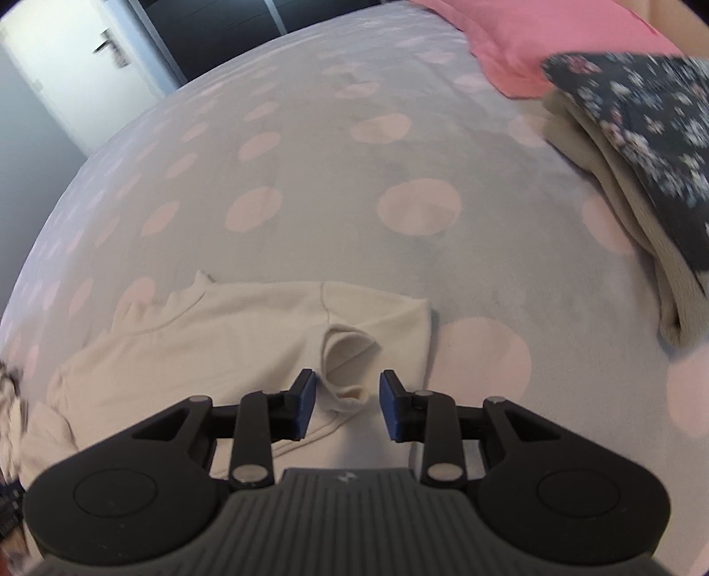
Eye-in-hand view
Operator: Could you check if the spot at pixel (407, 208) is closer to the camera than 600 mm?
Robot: yes
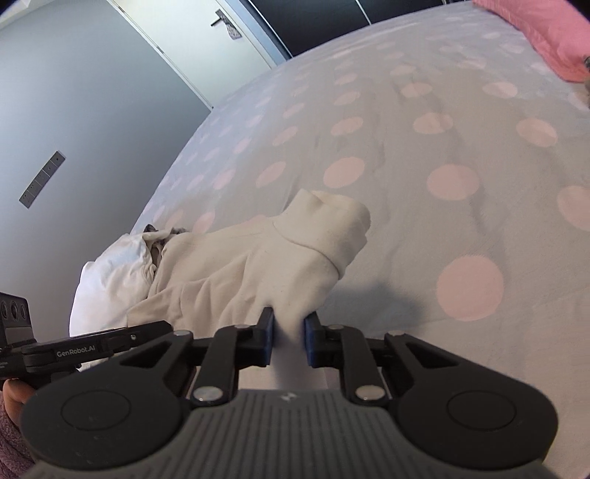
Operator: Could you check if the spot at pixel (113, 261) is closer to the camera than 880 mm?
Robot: yes
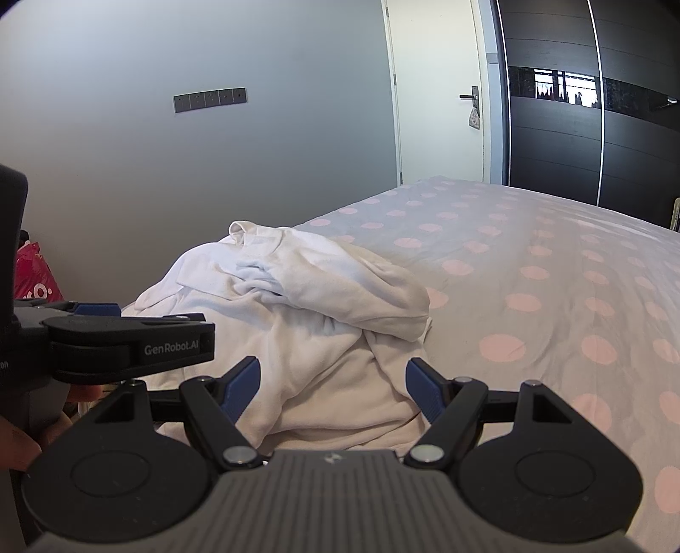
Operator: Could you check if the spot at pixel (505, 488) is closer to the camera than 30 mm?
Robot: no
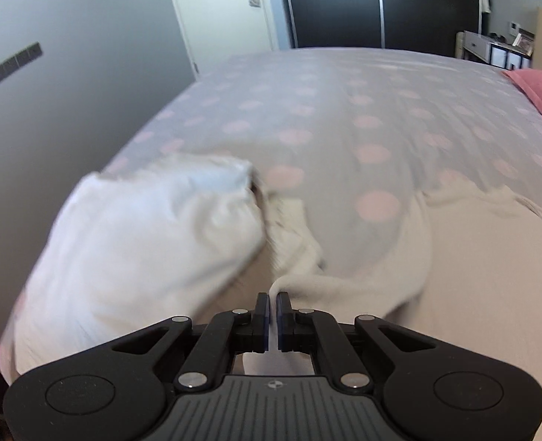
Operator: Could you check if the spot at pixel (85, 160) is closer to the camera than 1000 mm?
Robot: no
